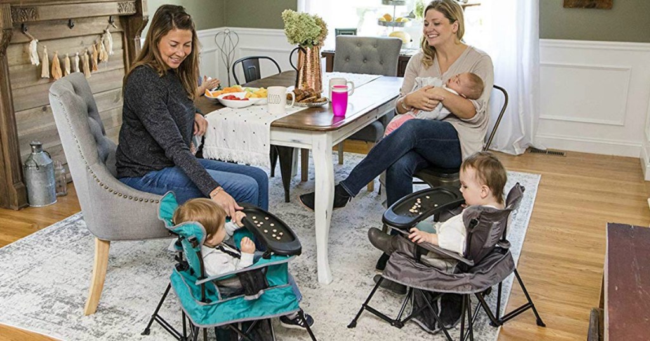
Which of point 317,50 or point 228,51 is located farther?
point 228,51

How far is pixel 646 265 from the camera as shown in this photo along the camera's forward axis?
5.53 ft

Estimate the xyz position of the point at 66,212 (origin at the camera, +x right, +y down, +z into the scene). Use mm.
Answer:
(-1446, 237, 3578)

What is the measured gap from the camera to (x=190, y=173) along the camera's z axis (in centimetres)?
232

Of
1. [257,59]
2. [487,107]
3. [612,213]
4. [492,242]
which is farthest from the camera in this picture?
[257,59]

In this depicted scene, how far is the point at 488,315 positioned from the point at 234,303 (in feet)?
3.28

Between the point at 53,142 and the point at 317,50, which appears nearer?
the point at 317,50

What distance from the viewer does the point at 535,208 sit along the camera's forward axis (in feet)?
12.4

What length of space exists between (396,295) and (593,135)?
3029 mm

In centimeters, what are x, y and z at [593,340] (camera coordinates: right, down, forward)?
(75, 48, 179)

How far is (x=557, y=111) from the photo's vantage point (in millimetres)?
5035

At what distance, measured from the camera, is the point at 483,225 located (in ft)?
7.00

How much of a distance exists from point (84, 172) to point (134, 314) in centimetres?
60

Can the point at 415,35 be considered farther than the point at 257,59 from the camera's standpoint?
Yes

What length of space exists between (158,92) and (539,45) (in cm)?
341

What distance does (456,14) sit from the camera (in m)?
3.07

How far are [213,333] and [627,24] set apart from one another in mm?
3863

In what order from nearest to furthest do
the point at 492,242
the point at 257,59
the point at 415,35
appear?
the point at 492,242 → the point at 257,59 → the point at 415,35

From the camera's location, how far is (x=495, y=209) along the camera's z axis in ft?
6.98

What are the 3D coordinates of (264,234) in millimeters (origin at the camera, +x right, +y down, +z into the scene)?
(-197, 208, 2078)

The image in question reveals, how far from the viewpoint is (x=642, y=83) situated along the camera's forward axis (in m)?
4.73

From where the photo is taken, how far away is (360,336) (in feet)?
7.77

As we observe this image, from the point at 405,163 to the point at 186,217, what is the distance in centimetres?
116
